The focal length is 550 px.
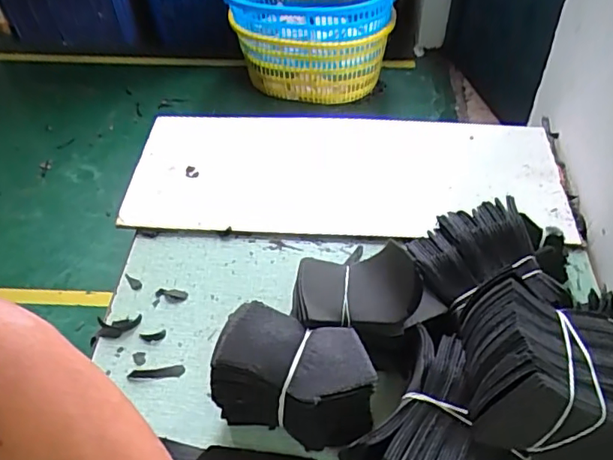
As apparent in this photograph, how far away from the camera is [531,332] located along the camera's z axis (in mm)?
388

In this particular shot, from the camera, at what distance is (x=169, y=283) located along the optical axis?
24.02 inches

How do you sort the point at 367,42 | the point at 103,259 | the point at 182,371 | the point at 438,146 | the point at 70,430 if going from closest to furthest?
the point at 70,430 → the point at 182,371 → the point at 438,146 → the point at 367,42 → the point at 103,259

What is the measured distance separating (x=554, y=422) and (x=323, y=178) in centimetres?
55.9

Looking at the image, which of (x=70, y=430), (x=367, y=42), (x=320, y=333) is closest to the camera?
(x=70, y=430)

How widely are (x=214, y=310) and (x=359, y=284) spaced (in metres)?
0.17

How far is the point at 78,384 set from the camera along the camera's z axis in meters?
0.24

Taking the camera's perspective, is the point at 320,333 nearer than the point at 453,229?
Yes

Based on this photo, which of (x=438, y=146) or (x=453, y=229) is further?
(x=438, y=146)

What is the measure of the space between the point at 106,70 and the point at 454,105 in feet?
3.98

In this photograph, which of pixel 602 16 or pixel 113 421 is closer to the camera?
pixel 113 421

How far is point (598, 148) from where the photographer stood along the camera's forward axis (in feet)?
2.08

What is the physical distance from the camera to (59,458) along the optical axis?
0.22 m

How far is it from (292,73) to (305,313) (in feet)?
4.12

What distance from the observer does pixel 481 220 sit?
546 millimetres

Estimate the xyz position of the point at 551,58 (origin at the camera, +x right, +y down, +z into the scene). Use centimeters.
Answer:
(32.3, -22.5, 72.9)

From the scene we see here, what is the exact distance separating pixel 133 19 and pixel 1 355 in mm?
2011

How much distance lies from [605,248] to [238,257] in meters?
0.41

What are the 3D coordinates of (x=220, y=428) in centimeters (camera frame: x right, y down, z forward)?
(-7.9, 18.1, 50.2)

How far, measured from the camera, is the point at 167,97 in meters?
1.79

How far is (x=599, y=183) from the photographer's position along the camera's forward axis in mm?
626

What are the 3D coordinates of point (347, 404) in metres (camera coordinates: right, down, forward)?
(0.035, 0.148, 0.467)

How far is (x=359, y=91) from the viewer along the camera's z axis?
1.68 m
